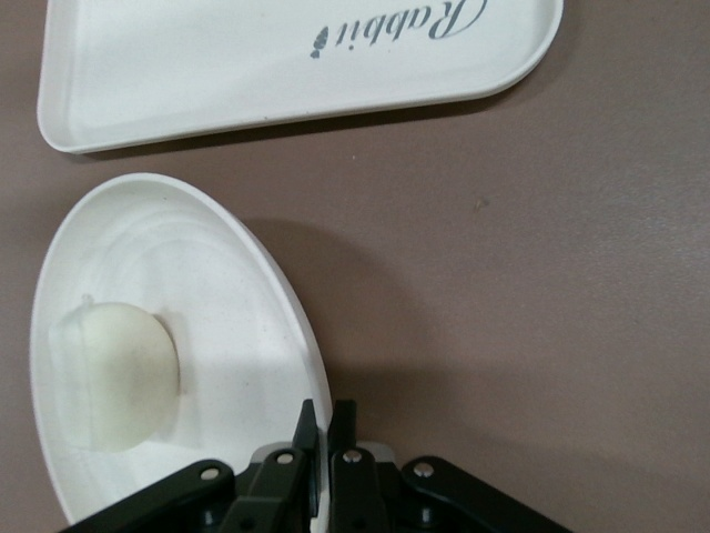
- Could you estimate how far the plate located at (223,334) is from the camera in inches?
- Approx. 8.1 inches.
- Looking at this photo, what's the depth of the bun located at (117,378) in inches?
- Approx. 7.4 inches.
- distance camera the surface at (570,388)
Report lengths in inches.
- Approx. 6.3 inches.
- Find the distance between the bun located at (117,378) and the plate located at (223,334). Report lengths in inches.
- Approx. 1.9 inches.
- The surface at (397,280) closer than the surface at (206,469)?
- No.
